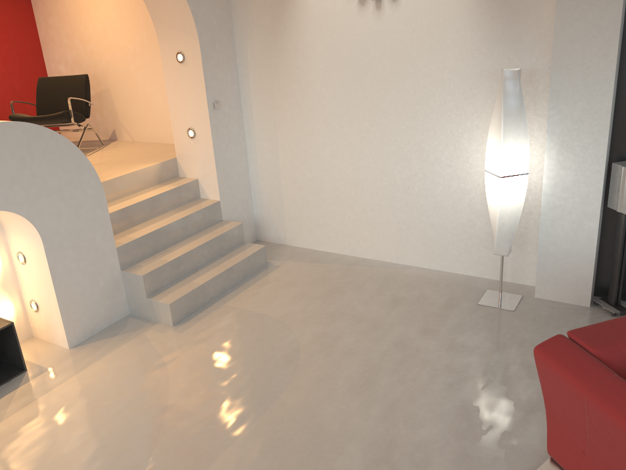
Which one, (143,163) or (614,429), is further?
(143,163)

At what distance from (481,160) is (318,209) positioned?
168 centimetres

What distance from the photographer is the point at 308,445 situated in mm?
3249

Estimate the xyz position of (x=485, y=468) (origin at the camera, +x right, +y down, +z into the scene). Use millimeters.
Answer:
(884, 1195, 3004)

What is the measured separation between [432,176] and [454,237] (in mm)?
574

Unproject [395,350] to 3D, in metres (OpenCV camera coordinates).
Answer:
(0.58, 0.81, 4.08)

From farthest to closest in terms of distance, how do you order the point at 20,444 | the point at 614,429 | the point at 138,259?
the point at 138,259
the point at 20,444
the point at 614,429

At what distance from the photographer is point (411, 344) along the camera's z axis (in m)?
4.14

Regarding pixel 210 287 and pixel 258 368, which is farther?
pixel 210 287

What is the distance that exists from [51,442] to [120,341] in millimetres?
1110

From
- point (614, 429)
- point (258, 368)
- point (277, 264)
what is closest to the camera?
point (614, 429)

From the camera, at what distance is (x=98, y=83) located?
22.1ft

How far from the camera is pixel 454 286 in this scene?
4938 mm

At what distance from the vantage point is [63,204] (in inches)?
165

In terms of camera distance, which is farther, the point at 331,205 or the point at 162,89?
the point at 162,89

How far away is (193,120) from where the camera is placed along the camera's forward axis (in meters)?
5.51

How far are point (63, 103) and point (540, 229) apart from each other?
5.08 metres

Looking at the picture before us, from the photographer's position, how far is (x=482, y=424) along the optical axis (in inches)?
131

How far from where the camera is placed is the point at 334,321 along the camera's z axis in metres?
4.52

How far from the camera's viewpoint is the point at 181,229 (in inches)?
208

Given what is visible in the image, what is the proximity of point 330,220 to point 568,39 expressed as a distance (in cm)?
262

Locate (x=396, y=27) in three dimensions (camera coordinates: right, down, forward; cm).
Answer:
(68, -167, 470)

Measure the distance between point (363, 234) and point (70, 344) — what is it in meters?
2.72
